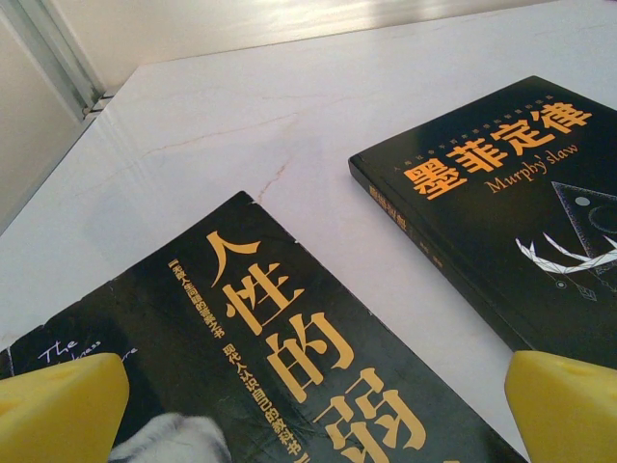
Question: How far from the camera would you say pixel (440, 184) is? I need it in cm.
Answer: 20.3 cm

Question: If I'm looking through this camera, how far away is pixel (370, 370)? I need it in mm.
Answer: 146 mm

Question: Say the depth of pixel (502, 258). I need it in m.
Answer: 0.165 m

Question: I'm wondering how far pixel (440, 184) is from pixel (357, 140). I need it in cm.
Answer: 8.8 cm

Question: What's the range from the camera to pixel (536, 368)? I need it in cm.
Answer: 8.2 cm

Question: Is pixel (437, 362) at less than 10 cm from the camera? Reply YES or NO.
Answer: NO

